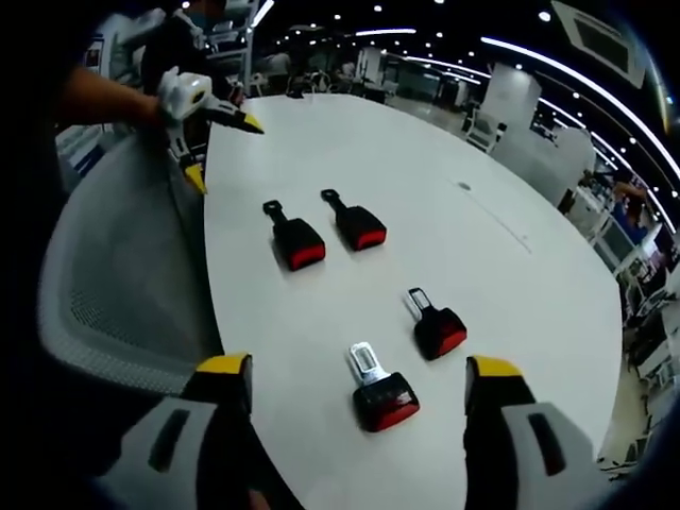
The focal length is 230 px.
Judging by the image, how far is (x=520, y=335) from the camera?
0.250 metres

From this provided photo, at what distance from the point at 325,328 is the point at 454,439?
0.619ft

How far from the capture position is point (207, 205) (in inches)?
13.35

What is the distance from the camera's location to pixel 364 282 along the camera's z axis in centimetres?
27.7

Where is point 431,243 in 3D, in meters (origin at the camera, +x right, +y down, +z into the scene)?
(0.137, -0.026, 0.343)

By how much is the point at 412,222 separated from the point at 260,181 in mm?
301

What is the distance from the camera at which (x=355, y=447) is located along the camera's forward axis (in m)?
0.150

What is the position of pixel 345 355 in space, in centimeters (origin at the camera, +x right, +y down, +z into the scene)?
(-0.1, 9.6, 21.3)

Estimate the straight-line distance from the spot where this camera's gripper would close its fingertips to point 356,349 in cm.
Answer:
9.7

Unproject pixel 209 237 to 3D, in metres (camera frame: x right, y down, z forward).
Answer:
(-0.203, -0.034, 0.290)

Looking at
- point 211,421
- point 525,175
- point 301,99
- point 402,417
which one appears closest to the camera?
point 211,421

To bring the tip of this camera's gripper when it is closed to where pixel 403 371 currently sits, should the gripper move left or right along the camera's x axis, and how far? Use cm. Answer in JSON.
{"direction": "right", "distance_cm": 5.4}

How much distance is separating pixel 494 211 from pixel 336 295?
18.41 inches

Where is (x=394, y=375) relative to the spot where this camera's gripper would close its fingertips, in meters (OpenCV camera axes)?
(0.039, 0.042, 0.055)

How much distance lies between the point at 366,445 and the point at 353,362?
87 mm

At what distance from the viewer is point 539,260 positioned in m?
0.378

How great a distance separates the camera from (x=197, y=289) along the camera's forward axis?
0.802 ft

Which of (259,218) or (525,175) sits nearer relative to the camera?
(259,218)

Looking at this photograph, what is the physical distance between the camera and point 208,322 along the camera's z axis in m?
0.222

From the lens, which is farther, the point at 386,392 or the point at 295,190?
the point at 295,190

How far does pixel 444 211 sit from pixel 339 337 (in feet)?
1.089

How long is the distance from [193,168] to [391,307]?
0.333 m

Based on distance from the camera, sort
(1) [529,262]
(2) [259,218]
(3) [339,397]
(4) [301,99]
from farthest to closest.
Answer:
1. (4) [301,99]
2. (1) [529,262]
3. (2) [259,218]
4. (3) [339,397]

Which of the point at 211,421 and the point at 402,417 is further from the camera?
the point at 402,417

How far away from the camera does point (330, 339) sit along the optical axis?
0.728 ft

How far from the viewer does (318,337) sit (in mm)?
221

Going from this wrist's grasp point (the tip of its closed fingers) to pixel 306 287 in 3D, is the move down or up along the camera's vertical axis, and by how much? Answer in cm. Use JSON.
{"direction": "up", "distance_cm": 3.0}
